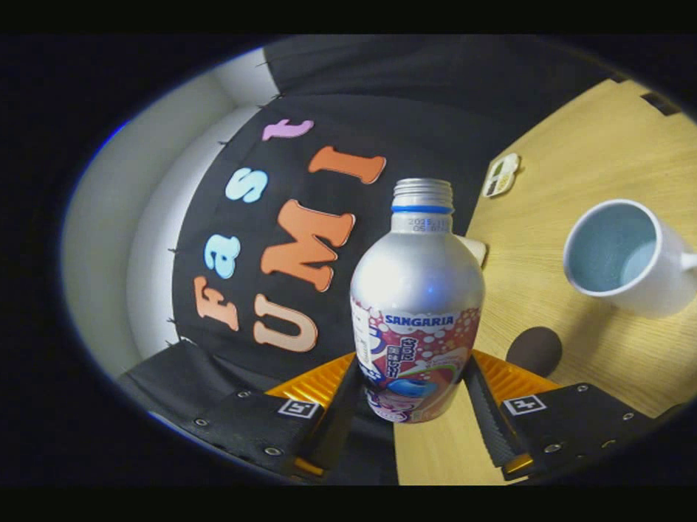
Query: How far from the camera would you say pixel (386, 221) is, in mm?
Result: 839 millimetres
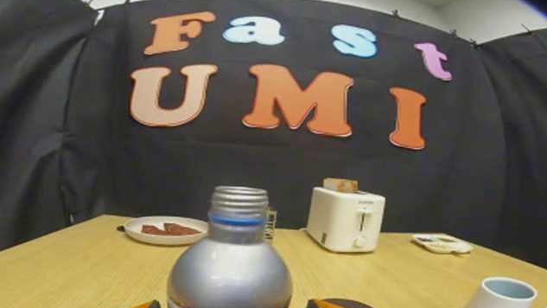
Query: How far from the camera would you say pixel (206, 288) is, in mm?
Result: 117 millimetres
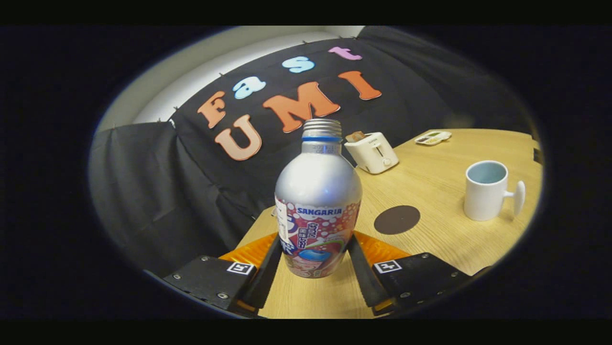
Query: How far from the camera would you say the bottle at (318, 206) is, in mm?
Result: 92 millimetres
